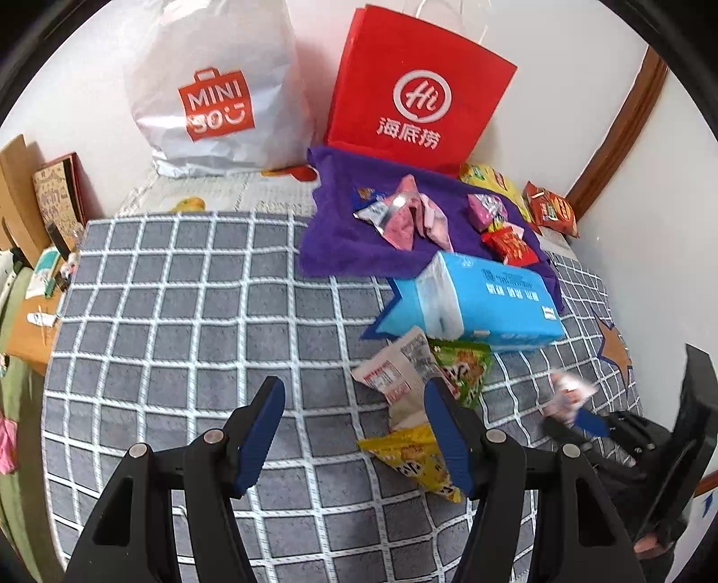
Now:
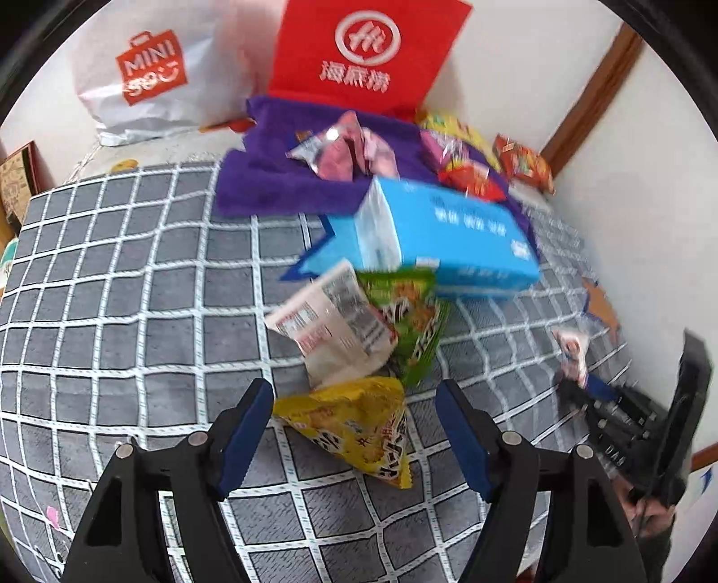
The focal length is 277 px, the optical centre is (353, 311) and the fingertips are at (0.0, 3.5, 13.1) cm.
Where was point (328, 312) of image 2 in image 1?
[408, 371]
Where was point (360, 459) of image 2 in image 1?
[433, 481]
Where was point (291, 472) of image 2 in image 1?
[376, 492]
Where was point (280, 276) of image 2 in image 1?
[360, 335]
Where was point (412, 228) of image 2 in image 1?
[470, 302]
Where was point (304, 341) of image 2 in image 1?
[391, 394]
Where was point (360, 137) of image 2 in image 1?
[421, 205]
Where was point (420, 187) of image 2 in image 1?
[474, 261]
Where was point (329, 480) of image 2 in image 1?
[403, 497]
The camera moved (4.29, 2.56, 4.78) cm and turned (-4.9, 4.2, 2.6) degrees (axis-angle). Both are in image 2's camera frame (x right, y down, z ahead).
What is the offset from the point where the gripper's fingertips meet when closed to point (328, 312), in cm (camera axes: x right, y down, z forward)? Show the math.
Same point in image 1: (408, 371)
Lens distortion: small
With the camera's turn undone = (408, 371) rotated by (4.9, -4.2, -2.6) degrees = (389, 344)
Shift in x = 389 - 328 = 61 px
Pixels from centre = 389 - 353 = 36 px
Depth = (focal length × move right - pixels from centre × move ahead) / shift = (277 × 4.29 - 36 × 4.78) / 61 = (1188.33 - 172.08) / 61 = 1016.25 / 61 = 16.7 cm
Right of the camera = (x - centre x) × depth / focal length = (328 - 353) × 16.7 / 277 = -1.5 cm
Down from the camera = (y - centre y) × depth / focal length = (312 - 311) × 16.7 / 277 = 0.1 cm
From the fingertips = (right, down, depth) - fingertips = (-1.5, 0.1, 16.7) - (0.0, 3.5, 13.1) = (-1.5, -3.4, 3.6) cm
Is that point where the fingertips would close? no
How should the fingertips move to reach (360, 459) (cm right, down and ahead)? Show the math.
Same point in image 1: (433, 481)
Lens distortion: too large to triangulate
Depth by eye ≈ 12.9 cm
Right of the camera ≈ 0.3 cm
Down from the camera ≈ 7.7 cm
From the fingertips = (right, down, depth) - fingertips = (0.3, 7.7, 12.9) - (0.0, 3.5, 13.1) = (0.3, 4.2, -0.2) cm
Is that point where the fingertips would close? no
